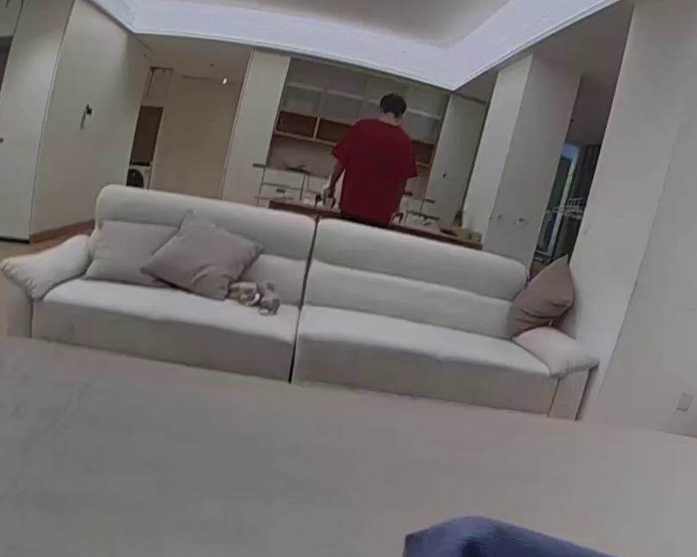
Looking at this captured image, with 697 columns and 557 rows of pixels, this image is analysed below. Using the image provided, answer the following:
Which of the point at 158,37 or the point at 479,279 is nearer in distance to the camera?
the point at 479,279

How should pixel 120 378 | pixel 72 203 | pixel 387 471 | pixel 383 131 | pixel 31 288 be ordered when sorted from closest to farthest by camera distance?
pixel 387 471 < pixel 120 378 < pixel 31 288 < pixel 383 131 < pixel 72 203

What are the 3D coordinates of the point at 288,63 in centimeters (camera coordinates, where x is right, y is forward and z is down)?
(-73.7, 542.8, -247.9)

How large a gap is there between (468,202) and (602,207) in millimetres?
2120

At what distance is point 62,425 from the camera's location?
73.3 centimetres

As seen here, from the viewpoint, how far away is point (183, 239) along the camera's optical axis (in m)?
2.227

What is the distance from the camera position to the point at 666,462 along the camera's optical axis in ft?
3.274

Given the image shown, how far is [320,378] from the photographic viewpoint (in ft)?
6.363

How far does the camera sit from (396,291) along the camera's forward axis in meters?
2.442

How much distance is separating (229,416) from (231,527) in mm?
323

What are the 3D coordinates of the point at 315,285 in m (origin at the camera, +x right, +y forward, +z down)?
(-0.161, 2.432, 0.034)

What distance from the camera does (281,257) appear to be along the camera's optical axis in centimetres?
245.5

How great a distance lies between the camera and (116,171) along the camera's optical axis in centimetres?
592.8

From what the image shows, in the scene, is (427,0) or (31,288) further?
(427,0)

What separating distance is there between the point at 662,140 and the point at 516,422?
5.083 feet

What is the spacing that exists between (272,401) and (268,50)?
207.21 inches

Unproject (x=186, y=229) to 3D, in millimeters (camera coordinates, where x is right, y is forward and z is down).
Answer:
(-760, 2276, -247)

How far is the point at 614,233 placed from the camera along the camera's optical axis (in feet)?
6.822

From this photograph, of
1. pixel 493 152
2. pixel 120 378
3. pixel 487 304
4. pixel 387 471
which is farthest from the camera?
pixel 493 152

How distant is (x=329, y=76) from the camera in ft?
18.408

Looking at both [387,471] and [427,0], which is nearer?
[387,471]

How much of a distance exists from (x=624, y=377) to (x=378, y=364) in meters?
1.115

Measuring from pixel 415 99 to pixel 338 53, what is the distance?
110.6 centimetres
